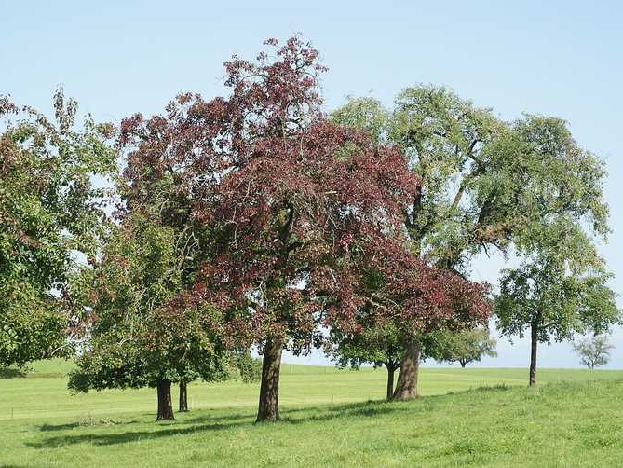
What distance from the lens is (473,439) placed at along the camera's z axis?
23.9 metres

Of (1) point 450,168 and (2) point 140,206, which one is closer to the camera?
(2) point 140,206

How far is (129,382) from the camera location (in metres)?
56.3

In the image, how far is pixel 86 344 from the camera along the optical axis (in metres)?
28.6

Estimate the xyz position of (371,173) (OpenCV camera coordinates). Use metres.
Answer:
(2.65, -2.68, 34.79)

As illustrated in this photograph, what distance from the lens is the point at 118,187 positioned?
86.2ft

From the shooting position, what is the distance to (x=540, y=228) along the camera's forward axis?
48807 mm

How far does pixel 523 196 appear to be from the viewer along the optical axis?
162 ft

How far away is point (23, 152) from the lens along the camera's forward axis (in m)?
24.2

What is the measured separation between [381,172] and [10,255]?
58.3 ft

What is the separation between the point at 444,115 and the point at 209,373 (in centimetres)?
2556

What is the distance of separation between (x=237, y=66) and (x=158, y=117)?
4.54m

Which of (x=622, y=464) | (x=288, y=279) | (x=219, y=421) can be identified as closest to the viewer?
(x=622, y=464)

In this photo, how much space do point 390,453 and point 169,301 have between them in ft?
41.3

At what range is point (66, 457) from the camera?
3123cm

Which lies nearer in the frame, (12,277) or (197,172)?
(12,277)

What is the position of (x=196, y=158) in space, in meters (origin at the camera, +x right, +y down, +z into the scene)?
(-5.28, -3.50, 35.96)

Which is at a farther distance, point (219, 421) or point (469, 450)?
point (219, 421)

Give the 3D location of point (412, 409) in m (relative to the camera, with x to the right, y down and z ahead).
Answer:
(4.70, 8.20, 36.51)

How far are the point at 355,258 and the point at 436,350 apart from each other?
30704mm

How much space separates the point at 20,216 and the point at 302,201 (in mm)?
12962

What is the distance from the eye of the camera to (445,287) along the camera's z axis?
118 feet

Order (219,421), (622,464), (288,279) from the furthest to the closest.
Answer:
1. (219,421)
2. (288,279)
3. (622,464)
